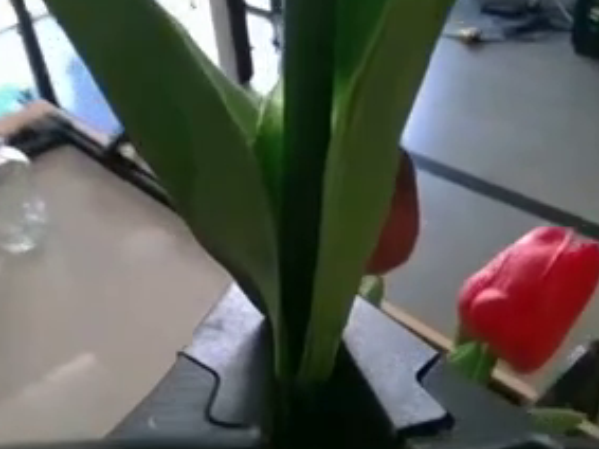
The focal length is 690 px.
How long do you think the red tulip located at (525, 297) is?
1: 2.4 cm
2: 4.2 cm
2
